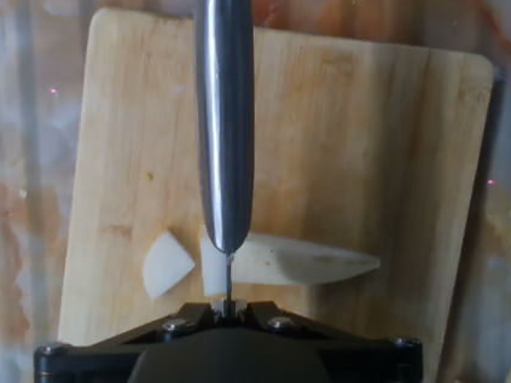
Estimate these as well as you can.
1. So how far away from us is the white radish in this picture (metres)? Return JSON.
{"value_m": 0.314}
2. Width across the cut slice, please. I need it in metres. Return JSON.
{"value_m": 0.031}
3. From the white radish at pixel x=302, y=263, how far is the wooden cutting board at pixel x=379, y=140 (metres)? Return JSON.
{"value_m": 0.085}
